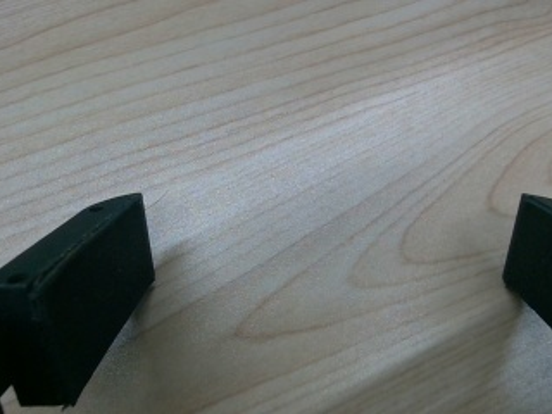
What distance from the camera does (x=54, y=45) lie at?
137 millimetres

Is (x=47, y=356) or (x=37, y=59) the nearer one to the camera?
(x=47, y=356)

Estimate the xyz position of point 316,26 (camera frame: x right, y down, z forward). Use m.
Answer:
(0.015, -0.067, 0.137)

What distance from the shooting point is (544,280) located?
0.243 ft

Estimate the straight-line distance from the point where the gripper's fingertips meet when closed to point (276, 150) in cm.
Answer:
2.9

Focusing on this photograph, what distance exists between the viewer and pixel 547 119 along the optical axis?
0.12 m

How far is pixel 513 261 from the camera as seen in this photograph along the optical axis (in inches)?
3.38

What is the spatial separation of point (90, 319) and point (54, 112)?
8.5cm

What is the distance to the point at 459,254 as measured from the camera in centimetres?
9.9

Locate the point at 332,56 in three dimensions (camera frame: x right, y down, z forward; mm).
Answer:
(20, -54, 131)

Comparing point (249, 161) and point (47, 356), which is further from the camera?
point (249, 161)

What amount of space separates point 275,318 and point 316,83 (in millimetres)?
78

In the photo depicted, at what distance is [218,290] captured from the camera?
98mm

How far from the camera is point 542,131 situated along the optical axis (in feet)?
0.38

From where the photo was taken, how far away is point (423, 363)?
88 millimetres

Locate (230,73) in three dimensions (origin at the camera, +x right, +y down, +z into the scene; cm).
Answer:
(-1.6, -4.6, 12.9)

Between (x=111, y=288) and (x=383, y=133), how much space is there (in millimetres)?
88

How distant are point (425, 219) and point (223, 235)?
57 millimetres

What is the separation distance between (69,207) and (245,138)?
0.179ft

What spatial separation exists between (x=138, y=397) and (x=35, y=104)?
0.324 feet

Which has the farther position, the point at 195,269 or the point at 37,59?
the point at 37,59

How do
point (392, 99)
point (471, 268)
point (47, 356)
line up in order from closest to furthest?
point (47, 356) → point (471, 268) → point (392, 99)

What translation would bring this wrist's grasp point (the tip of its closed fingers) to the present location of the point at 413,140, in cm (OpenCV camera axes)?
(2.6, -2.7, 0.4)

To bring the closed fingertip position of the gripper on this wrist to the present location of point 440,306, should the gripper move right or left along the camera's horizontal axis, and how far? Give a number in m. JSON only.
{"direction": "right", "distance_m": 0.026}

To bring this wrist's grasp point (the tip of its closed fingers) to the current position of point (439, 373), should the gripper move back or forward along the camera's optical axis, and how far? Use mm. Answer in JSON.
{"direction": "back", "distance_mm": 24}

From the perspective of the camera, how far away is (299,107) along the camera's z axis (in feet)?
0.40

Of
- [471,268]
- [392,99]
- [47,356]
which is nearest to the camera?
[47,356]
